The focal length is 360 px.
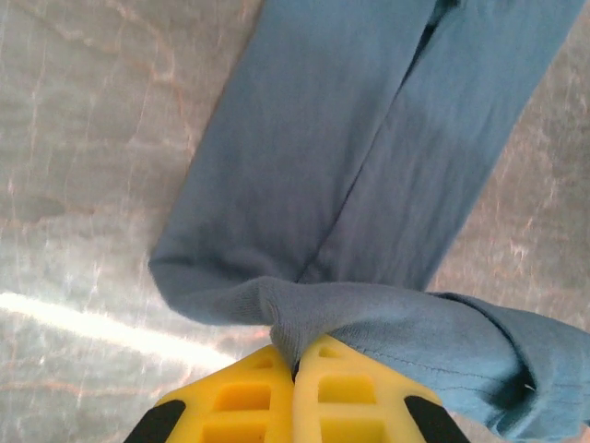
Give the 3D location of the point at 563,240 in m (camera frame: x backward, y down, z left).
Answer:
(-0.381, 0.019, -0.290)

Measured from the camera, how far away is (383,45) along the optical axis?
236mm

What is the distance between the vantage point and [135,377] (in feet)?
0.721

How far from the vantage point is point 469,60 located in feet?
0.864

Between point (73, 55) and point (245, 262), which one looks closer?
point (73, 55)

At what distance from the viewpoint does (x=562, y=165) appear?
35.0cm

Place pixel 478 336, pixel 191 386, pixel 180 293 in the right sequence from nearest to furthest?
pixel 191 386
pixel 478 336
pixel 180 293

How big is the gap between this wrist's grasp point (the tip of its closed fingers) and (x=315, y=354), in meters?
0.013

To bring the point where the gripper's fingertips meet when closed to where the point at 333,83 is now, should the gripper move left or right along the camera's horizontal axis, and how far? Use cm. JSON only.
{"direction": "right", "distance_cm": 2.6}

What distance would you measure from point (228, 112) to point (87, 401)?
0.615 feet

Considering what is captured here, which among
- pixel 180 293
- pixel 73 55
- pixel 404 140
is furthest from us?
pixel 404 140

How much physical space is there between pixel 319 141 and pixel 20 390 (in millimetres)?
222

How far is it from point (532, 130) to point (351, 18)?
206 millimetres

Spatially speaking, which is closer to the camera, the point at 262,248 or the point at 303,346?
the point at 303,346

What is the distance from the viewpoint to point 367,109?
0.243 m

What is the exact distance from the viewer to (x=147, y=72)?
7.25 inches

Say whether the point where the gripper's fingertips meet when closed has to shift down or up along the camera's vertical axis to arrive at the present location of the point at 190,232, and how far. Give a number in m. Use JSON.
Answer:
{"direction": "up", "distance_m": 0.029}

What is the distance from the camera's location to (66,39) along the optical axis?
0.167 meters

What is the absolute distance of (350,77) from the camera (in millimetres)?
232

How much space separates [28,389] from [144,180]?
13.1 centimetres

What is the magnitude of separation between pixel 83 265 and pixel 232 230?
83mm

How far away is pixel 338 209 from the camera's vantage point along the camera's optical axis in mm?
253

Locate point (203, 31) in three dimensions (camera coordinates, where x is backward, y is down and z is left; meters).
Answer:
(-0.190, -0.101, 0.046)

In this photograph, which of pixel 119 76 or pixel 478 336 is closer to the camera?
pixel 478 336

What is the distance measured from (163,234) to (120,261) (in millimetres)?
27

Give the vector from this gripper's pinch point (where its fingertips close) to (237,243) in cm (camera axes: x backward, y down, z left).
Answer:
(-13.3, -2.2, 3.4)

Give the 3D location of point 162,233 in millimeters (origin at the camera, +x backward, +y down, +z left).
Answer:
(-206, 7, 73)
